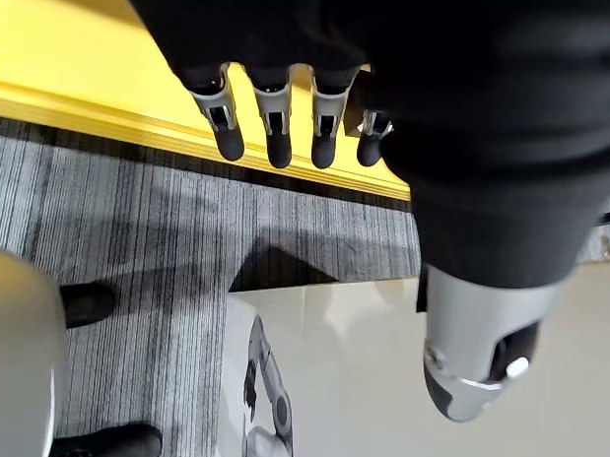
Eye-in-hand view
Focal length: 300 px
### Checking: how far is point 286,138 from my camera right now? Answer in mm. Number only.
163

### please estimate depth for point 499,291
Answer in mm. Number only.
63

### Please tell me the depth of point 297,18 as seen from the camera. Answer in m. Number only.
0.06

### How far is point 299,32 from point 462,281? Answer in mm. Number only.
67

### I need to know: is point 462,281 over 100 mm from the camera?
no

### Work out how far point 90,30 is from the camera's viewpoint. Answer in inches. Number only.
14

